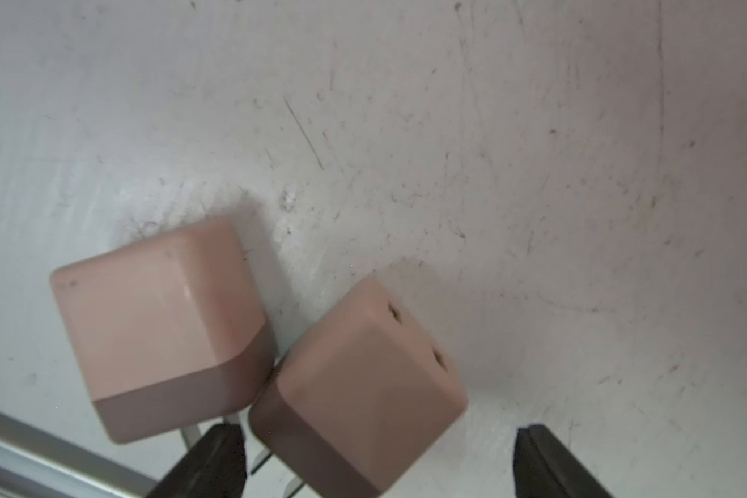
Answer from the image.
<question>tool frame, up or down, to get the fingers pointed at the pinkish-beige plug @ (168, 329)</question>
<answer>Up.</answer>
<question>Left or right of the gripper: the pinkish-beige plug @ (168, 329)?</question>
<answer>Left.</answer>
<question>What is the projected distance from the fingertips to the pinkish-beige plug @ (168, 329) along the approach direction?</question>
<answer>0.011 m.</answer>
